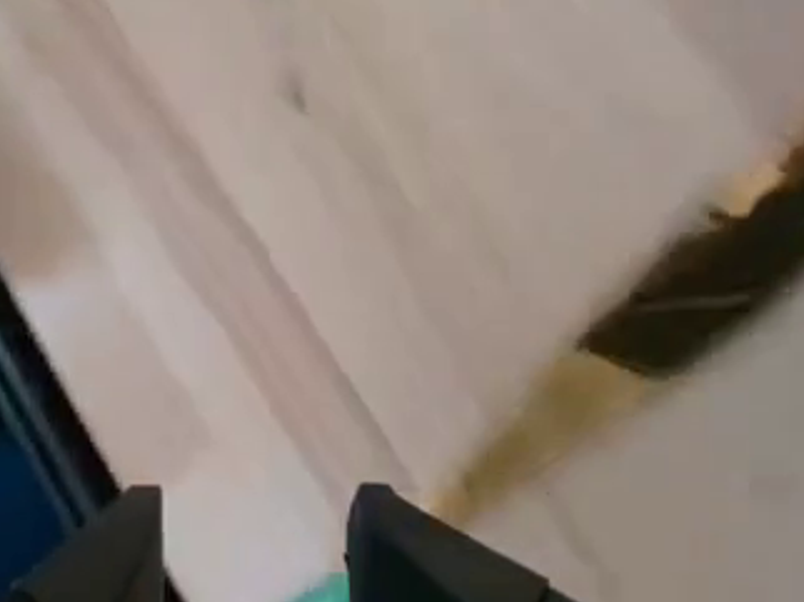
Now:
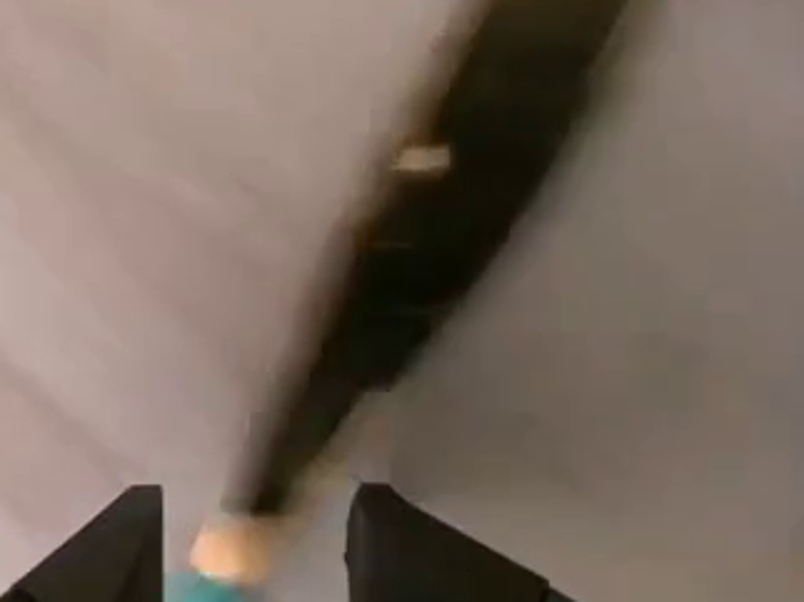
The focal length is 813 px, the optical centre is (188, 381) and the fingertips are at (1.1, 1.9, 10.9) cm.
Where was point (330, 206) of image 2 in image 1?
[575, 310]
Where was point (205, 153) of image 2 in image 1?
[500, 259]
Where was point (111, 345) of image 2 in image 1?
[400, 358]
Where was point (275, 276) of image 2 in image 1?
[525, 345]
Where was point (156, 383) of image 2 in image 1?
[424, 389]
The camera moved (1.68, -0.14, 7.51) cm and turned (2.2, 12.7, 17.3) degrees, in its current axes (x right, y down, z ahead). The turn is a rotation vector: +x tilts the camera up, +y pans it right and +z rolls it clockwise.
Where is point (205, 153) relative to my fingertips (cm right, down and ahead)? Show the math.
Match in image 1: (500, 259)
Lens distortion: small
With the camera's turn undone = (500, 259) rotated by (-2.2, -12.7, -17.3) degrees = (266, 240)
Shift in y = 240 - 153 = 87 px
Pixels from centre = 240 - 381 = -141 px
Depth = (focal length · move down - pixels from centre · move ahead) / shift = (813 · (-0.14) - (-141) · 7.51) / 87 = (-113.82 - (-1058.91)) / 87 = 945.09 / 87 = 10.9 cm
Right of the camera = (x - centre x) · depth / focal length = (205 - 188) · 10.9 / 813 = 0.2 cm
Down from the camera = (y - centre y) · depth / focal length = (153 - 381) · 10.9 / 813 = -3.1 cm
Offset = (right, down, depth) - fingertips = (0.2, -3.1, 10.9) - (1.1, 1.9, 10.9) = (-0.9, -5.0, 0.0) cm
Between the fingers? no
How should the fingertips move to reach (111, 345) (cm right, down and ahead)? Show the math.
Match in image 1: (400, 358)
Lens distortion: small
With the camera's turn undone = (400, 358) rotated by (-2.2, -12.7, -17.3) degrees = (206, 356)
Shift in x = 206 - 111 = 95 px
Pixels from centre = 206 - 188 = 18 px
Depth = (focal length · move right - pixels from centre · move ahead) / shift = (813 · 1.68 - 18 · 7.51) / 95 = (1365.84 - 135.18) / 95 = 1230.66 / 95 = 13.0 cm
Right of the camera = (x - centre x) · depth / focal length = (111 - 188) · 13.0 / 813 = -1.2 cm
Down from the camera = (y - centre y) · depth / focal length = (345 - 381) · 13.0 / 813 = -0.6 cm
Offset = (right, down, depth) - fingertips = (-1.2, -0.6, 13.0) - (1.1, 1.9, 10.9) = (-2.3, -2.5, 2.1) cm
Between the fingers? no
